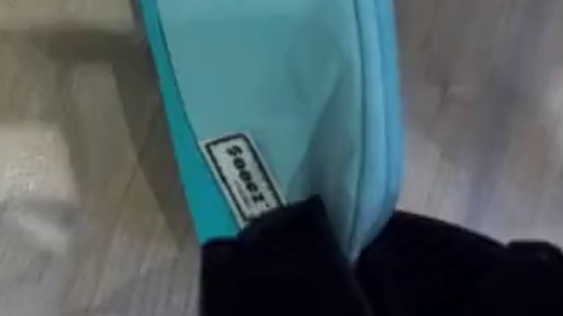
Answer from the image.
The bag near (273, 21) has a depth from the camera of 0.190 m.
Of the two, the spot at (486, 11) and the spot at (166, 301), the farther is the spot at (486, 11).
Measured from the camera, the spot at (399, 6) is 0.286 m away.
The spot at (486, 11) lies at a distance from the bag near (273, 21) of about 0.148 m.
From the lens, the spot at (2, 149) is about 0.223 m away.
